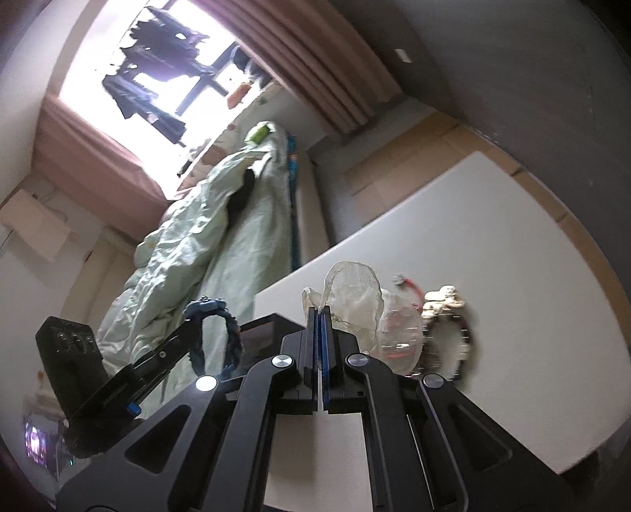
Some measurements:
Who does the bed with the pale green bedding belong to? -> The photo can't tell me whose bed it is.
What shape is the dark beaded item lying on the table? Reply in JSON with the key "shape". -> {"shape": "ring"}
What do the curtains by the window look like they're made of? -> They appear to be made of fabric.
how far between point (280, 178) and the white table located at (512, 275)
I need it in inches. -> 34.4 inches
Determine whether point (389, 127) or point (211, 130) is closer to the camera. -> Point (389, 127)
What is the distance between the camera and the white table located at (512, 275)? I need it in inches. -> 6.7 inches
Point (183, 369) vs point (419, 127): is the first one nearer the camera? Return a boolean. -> True
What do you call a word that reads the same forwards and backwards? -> A palindrome
